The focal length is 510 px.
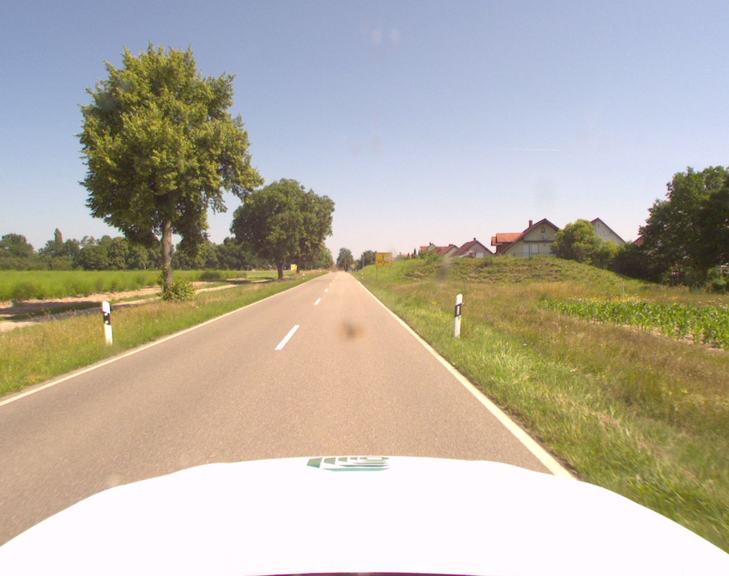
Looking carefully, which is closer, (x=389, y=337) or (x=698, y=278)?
(x=389, y=337)

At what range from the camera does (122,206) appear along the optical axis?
19.2 m

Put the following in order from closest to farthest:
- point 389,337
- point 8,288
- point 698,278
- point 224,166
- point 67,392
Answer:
point 67,392 < point 389,337 < point 224,166 < point 8,288 < point 698,278

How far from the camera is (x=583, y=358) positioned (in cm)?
789

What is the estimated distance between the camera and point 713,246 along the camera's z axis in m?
41.1

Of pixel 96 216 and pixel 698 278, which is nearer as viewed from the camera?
pixel 96 216

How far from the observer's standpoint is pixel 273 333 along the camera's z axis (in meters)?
11.9

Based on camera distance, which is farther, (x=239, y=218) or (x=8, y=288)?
(x=239, y=218)

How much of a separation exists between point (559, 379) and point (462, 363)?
1.50 meters

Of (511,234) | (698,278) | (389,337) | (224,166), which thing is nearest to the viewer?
(389,337)

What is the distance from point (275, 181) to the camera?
58541 mm

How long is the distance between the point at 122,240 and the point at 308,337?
15.0 meters

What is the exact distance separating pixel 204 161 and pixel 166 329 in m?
8.44

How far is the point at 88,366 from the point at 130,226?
1427cm

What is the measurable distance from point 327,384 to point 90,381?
3473 millimetres

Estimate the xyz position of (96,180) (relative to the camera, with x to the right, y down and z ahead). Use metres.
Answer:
(-9.87, -3.89, 17.92)

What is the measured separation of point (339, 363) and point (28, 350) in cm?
664

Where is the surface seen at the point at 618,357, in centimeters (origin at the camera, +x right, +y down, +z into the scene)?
(404, 108, 840)

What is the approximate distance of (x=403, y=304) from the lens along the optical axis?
717 inches

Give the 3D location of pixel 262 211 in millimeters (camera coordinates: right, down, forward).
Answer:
(-11625, -8469, 55696)

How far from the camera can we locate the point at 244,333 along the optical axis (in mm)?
11833

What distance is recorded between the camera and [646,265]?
52896 mm

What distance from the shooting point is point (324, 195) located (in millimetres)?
60096
